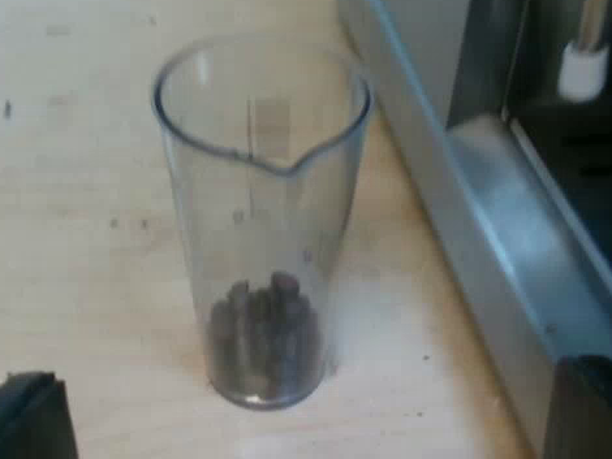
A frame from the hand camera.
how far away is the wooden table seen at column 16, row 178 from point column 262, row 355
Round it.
6 inches.
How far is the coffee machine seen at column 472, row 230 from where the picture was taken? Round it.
10 inches.
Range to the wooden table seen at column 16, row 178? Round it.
13 inches.
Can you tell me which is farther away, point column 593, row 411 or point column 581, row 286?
Point column 581, row 286.
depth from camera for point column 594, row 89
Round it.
10 inches.
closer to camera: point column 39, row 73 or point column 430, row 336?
Point column 430, row 336.
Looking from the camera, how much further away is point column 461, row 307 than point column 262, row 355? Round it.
2 inches.
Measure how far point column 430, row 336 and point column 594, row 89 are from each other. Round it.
4 inches.
